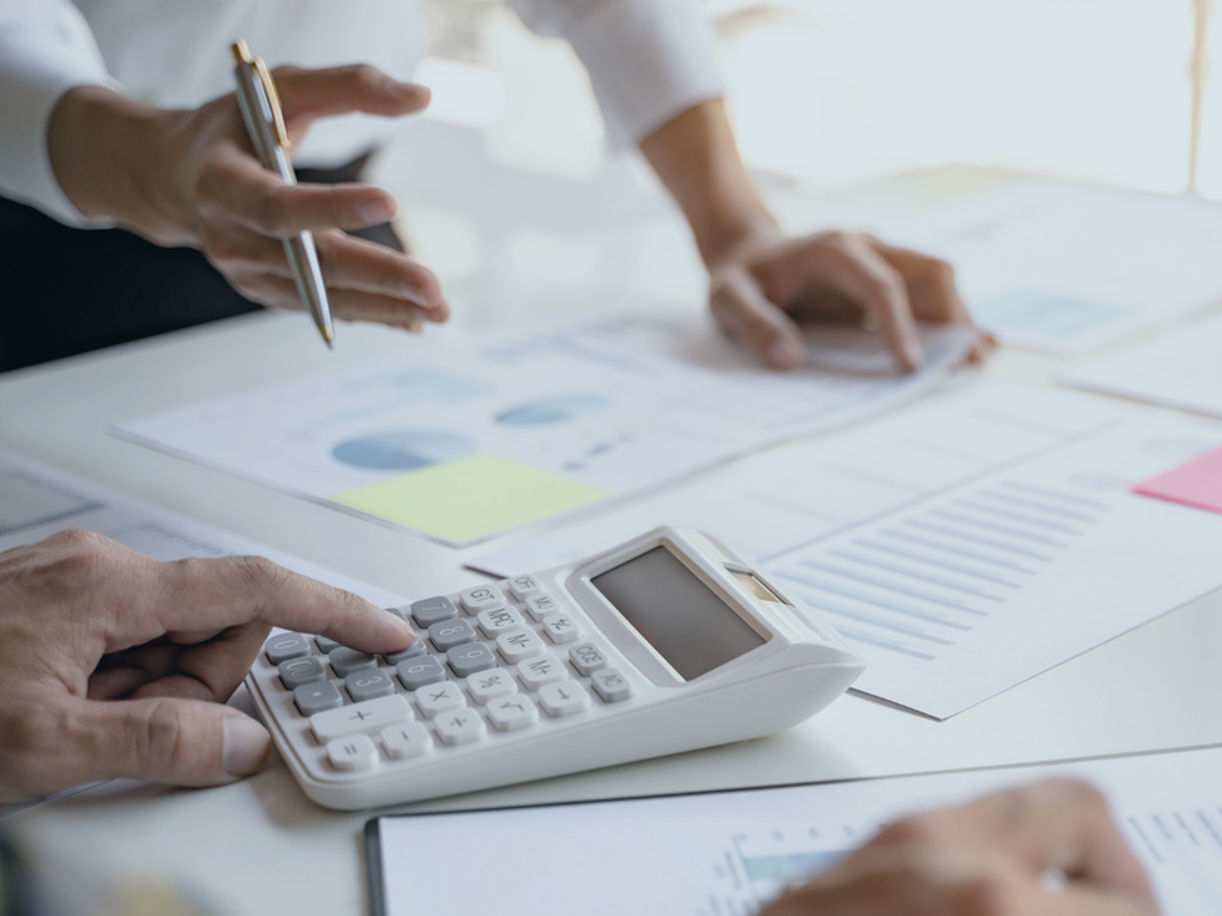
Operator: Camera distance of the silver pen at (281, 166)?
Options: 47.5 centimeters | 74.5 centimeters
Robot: 74.5 centimeters
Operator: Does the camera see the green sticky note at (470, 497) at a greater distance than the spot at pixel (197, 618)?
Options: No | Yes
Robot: Yes
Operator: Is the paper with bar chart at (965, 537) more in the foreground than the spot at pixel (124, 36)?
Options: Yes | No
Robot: Yes
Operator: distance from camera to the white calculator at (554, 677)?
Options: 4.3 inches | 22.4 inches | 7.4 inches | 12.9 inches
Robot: 22.4 inches
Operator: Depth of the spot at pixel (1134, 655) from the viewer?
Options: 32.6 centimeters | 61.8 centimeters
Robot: 61.8 centimeters
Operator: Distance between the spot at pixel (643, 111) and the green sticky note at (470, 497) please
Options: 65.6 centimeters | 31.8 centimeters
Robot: 31.8 centimeters
